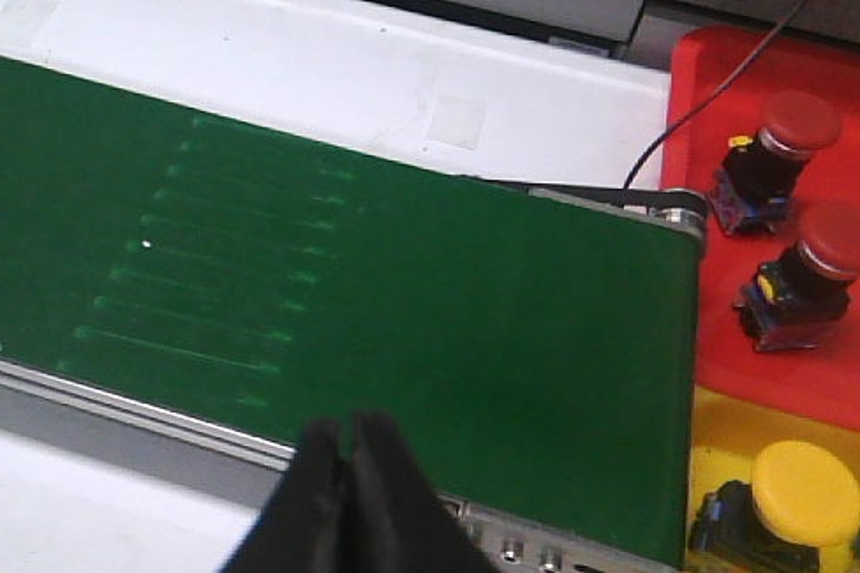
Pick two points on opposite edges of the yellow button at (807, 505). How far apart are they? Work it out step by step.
Actual size ≈ 3.5 cm
Endpoints: (807, 443), (807, 543)
Size in the image = 543 - 443 = 100 px
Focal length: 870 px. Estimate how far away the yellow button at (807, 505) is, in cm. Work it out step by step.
Distance = focal length × actual size / size in the image = 870 × 3.5 / 100 = 30.4 cm
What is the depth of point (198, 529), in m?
0.36
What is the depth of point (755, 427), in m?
0.38
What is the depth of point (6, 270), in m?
0.35
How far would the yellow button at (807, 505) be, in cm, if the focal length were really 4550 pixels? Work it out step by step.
Distance = focal length × actual size / size in the image = 4550 × 3.5 / 100 = 159.2 cm
